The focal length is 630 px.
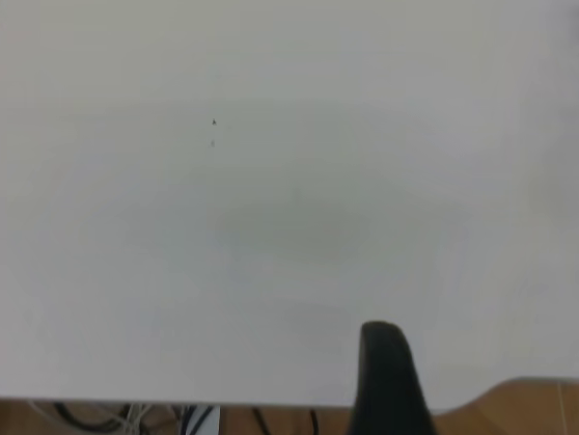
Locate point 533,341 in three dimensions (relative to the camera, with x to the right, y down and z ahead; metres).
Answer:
(0.174, 0.088, 0.459)

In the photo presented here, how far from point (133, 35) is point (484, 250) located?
35.8cm

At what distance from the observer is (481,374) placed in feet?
1.477

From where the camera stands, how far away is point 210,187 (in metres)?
0.515

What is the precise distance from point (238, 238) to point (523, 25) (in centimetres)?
32.0

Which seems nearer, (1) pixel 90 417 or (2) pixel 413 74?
(2) pixel 413 74

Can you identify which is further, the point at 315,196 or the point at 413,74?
the point at 413,74

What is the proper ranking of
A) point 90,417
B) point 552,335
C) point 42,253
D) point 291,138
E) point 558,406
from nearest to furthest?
point 552,335 < point 42,253 < point 291,138 < point 558,406 < point 90,417

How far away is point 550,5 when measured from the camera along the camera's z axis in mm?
583

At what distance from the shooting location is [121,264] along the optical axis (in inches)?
19.24

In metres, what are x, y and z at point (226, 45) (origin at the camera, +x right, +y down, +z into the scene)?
(-0.056, -0.155, 0.573)

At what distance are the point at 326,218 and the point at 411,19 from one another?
0.698ft

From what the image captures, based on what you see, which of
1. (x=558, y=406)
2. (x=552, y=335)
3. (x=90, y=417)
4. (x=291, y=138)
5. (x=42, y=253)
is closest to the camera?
(x=552, y=335)

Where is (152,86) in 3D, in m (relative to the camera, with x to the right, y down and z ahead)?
(-0.120, -0.114, 0.556)

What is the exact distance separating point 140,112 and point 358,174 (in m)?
0.194

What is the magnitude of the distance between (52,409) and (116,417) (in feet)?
0.473

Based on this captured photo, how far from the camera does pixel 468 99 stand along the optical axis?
0.544 meters

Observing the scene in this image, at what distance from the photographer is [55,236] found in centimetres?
49.9

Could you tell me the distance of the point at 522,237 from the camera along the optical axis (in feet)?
1.612

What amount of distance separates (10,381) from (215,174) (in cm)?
21.5

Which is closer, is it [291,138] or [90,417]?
[291,138]

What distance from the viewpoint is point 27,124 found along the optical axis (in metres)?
0.542

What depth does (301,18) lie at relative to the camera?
0.584 meters
